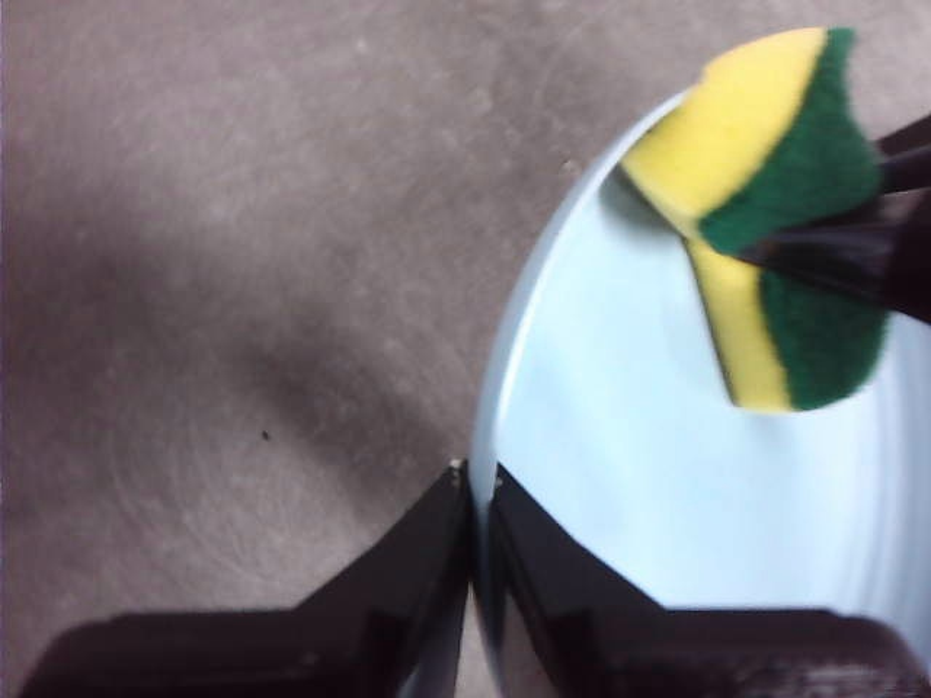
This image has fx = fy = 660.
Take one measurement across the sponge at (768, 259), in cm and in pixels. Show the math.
Actual size: about 9.5 cm
Opposite edges: (727, 53), (799, 409)
Apparent size = sqrt((799 - 727)^2 + (409 - 53)^2) = 363 px
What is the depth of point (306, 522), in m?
0.277
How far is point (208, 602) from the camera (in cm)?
25.6
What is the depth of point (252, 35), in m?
0.344
